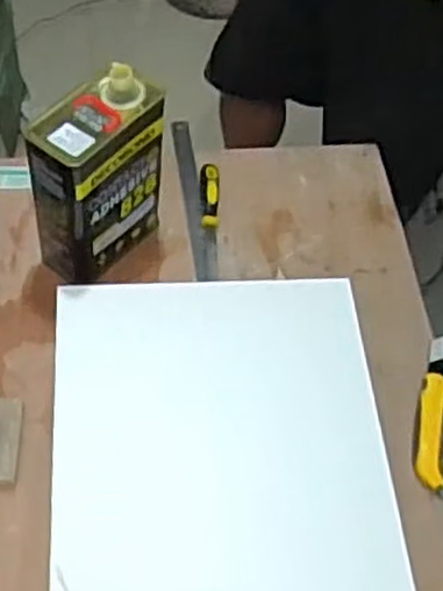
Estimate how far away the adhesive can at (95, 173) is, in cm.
107.7
